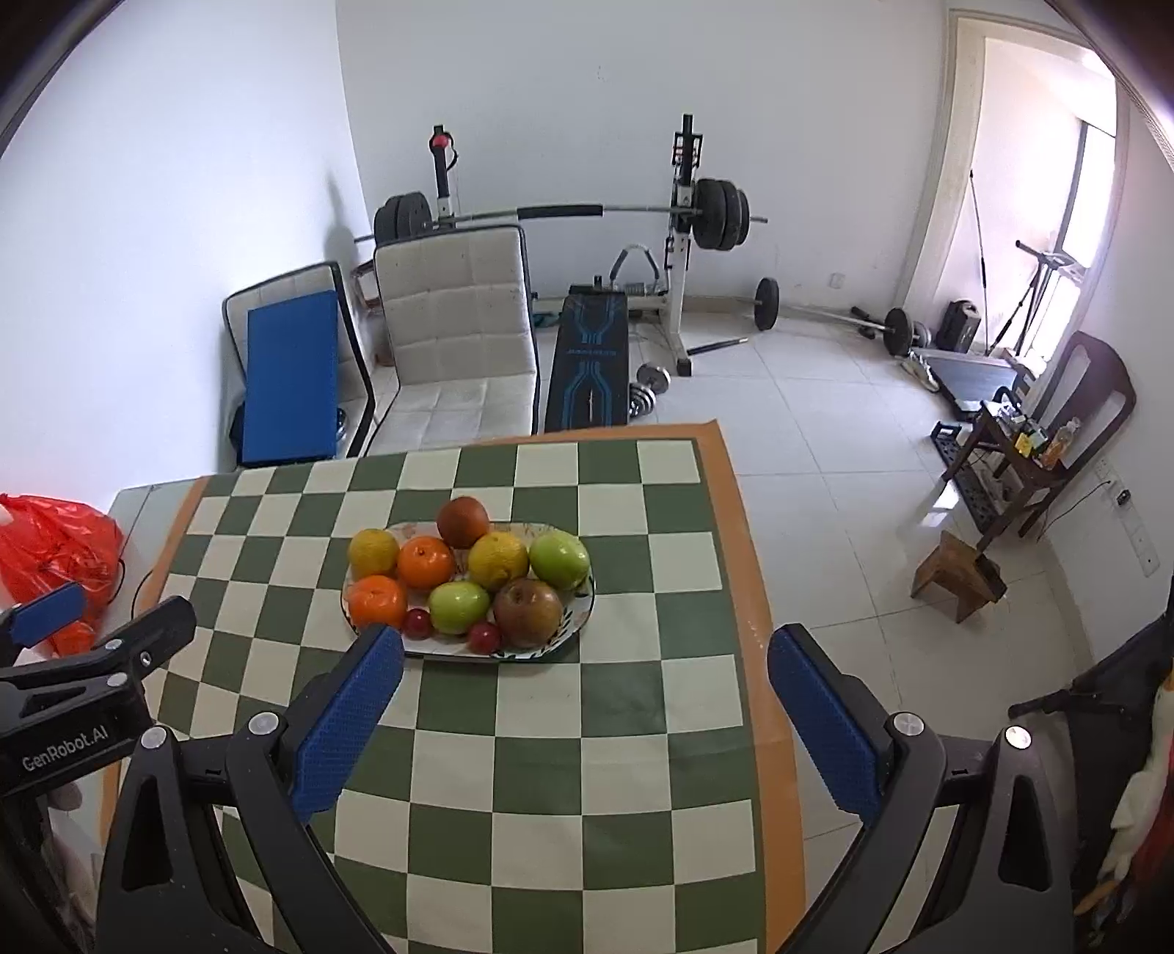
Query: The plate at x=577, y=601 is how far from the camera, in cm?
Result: 43.6 cm.
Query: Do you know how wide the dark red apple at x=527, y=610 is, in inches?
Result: 2.3 in.
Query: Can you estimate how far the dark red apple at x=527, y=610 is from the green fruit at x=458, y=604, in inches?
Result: 2.7 in.
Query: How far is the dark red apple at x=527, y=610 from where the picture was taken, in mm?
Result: 385 mm.
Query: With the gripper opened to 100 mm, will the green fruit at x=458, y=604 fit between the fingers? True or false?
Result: True.
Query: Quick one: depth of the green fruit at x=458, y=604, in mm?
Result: 401 mm.
